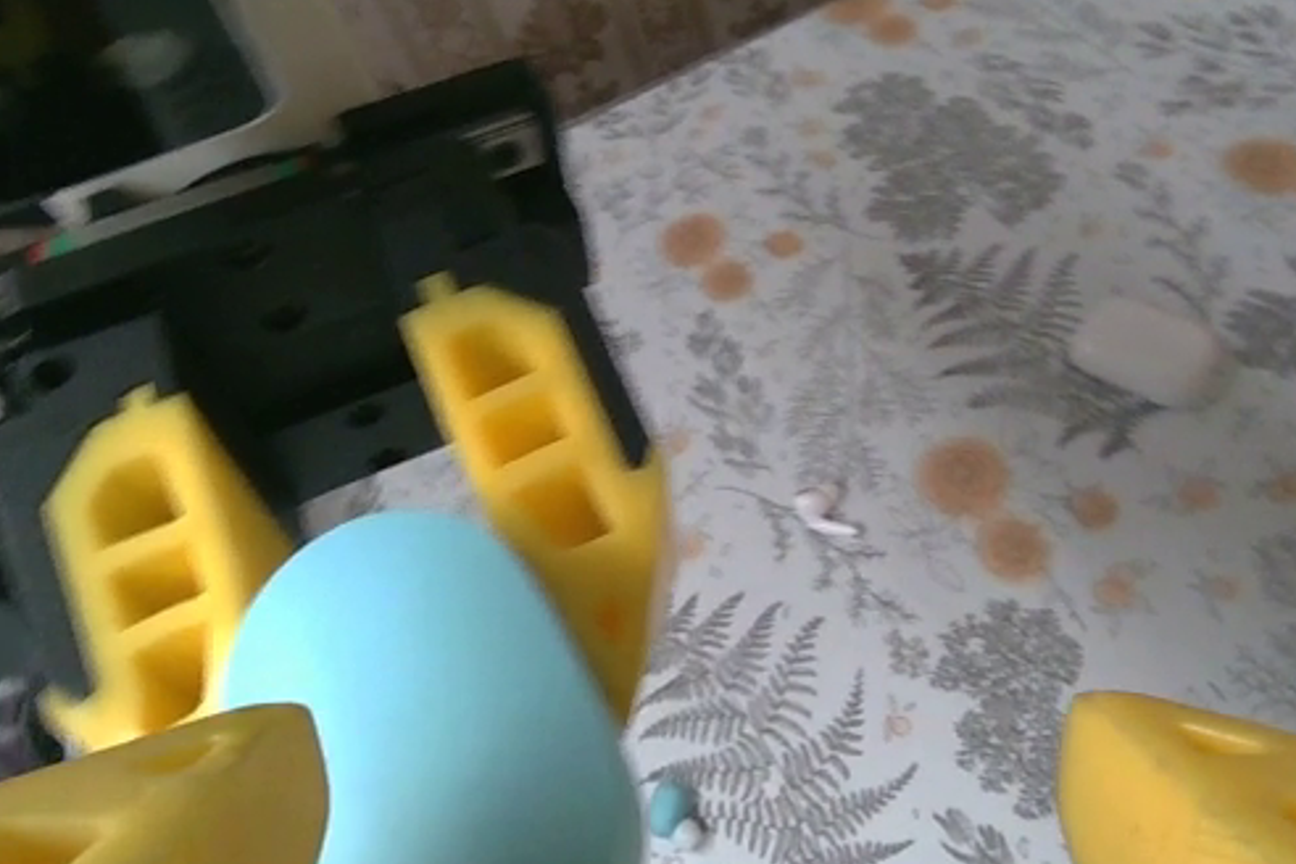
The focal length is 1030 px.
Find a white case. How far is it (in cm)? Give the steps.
Position in the image: (1155, 351)
Opposite edges: (1082, 319), (1220, 378)
Size in pixels = √((1220 - 1082)² + (378 - 319)²) = 150 px
Physical size ≈ 6.4 cm
Distance = focal length · physical size / size in pixels = 1030 · 6.4 / 150 = 43.9 cm
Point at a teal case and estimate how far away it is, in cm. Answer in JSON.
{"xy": [449, 752], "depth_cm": 10.7}
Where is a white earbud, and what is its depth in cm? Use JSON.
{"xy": [825, 507], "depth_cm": 47.1}
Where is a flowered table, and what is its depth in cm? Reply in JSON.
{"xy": [1199, 67], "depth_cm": 58.0}
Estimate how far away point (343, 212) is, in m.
0.153
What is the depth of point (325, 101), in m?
0.159
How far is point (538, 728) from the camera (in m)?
0.108
